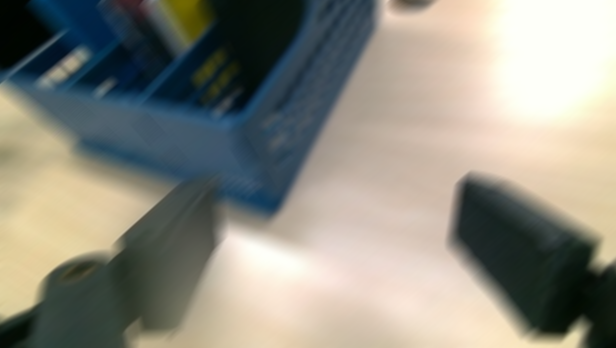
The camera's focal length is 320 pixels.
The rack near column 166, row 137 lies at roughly 21.7 cm from the camera.
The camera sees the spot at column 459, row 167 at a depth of 23.5 cm.
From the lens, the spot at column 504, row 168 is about 22.7 cm away.
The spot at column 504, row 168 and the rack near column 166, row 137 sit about 24.1 cm from each other.
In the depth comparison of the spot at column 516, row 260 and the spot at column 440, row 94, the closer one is the spot at column 516, row 260.
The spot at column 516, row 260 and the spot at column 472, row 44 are 30.2 cm apart.
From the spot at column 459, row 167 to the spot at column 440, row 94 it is 7.9 cm.
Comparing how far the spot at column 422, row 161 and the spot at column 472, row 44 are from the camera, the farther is the spot at column 472, row 44.
